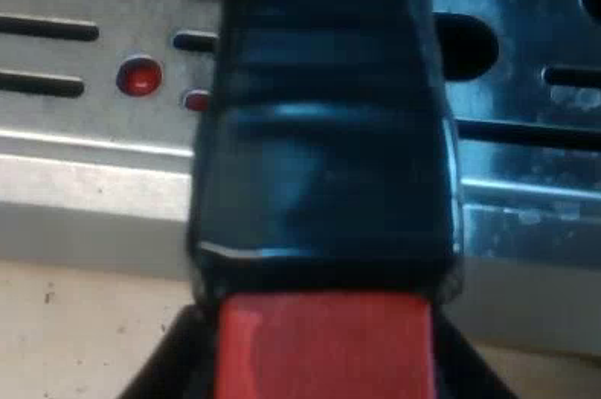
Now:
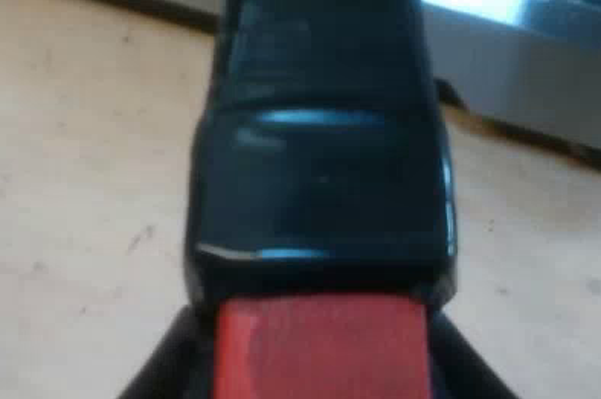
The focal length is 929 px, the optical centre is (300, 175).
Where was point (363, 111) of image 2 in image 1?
moved
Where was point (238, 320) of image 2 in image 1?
moved
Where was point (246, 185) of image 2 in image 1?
moved
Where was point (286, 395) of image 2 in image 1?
moved
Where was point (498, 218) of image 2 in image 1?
out of view
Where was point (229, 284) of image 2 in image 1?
on the gripper
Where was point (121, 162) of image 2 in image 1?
out of view
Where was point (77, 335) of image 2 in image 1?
out of view
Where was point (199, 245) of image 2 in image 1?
on the gripper
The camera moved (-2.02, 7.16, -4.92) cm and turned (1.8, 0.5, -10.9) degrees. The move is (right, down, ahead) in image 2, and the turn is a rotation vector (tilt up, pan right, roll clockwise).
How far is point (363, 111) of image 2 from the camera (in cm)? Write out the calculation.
Match in image 1: it moved, so can't triangulate
Depth by eye ≈ 9.4 cm
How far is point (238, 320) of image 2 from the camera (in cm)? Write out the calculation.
Match in image 1: it moved, so can't triangulate
Depth by eye ≈ 8.8 cm
